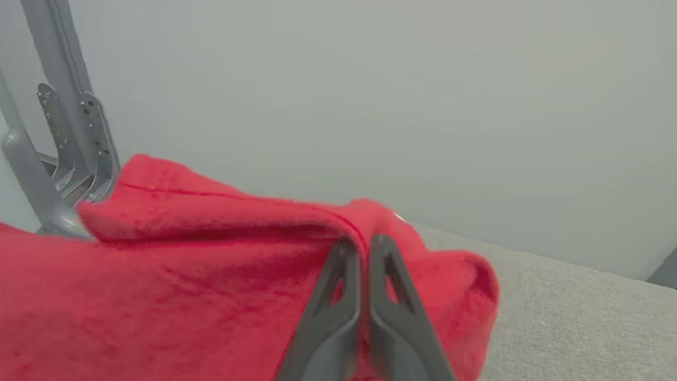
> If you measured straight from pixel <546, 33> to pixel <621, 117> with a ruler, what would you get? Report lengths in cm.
roughly 15.3 centimeters
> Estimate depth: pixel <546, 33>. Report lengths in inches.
Maybe 20.4 inches.
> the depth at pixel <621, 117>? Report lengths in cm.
About 54.8 centimeters from the camera.
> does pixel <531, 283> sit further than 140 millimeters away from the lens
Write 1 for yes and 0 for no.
1
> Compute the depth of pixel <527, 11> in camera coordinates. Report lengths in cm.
Roughly 50.9 centimeters from the viewpoint.
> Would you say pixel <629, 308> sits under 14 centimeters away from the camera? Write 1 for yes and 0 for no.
0
